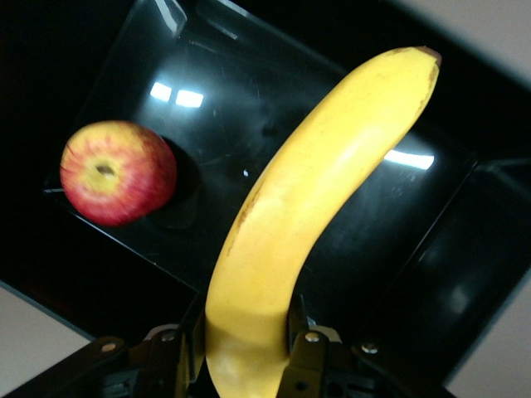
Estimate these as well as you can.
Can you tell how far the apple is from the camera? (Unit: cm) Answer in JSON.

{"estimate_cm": 20.3}

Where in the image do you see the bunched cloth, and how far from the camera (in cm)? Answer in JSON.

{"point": null, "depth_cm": null}

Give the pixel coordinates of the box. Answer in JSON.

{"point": [464, 274]}

